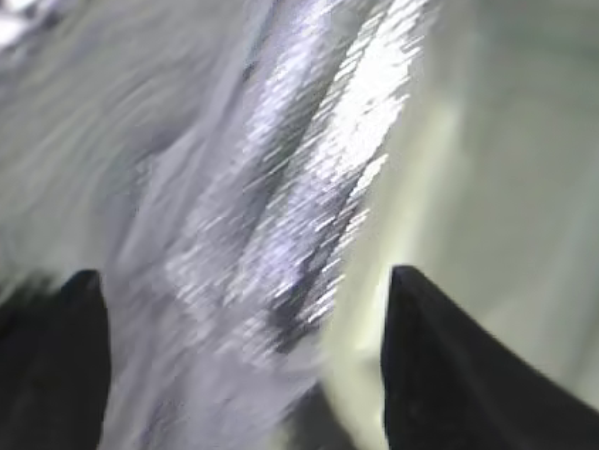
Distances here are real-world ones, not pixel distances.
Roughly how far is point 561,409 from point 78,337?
62 millimetres

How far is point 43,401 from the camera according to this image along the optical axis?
85 mm

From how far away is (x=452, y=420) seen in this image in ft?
0.288

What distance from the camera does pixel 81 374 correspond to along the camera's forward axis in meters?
0.101

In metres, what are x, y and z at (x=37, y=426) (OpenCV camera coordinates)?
(-0.031, 0.024, 0.082)

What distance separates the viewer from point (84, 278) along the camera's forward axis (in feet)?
0.366

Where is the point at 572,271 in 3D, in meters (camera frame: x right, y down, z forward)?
(0.079, 0.013, 0.212)

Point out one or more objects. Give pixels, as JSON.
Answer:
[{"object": "box", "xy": [528, 180]}]

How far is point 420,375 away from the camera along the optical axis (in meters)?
0.099

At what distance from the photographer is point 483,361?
92 mm

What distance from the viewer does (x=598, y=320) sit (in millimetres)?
211

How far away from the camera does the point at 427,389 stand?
97mm
